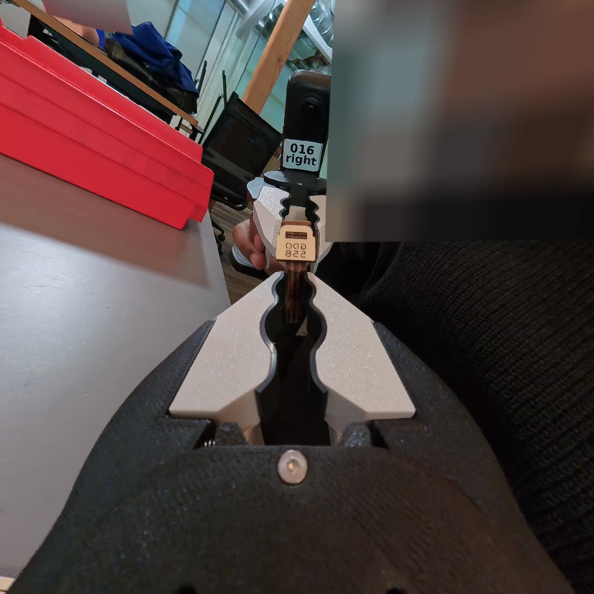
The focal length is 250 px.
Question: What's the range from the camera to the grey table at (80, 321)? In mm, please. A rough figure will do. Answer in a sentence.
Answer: The depth of the grey table at (80, 321) is 172mm.

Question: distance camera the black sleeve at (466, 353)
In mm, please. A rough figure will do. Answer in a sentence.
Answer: Relative to the camera, the black sleeve at (466, 353) sits at a depth of 184mm.

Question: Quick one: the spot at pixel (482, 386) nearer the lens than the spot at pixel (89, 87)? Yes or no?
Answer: yes

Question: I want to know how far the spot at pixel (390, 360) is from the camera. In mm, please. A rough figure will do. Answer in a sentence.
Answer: Along the camera's viewing axis, the spot at pixel (390, 360) is 79mm out.

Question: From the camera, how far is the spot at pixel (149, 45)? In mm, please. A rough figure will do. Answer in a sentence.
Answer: The scene depth at the spot at pixel (149, 45) is 1132mm.

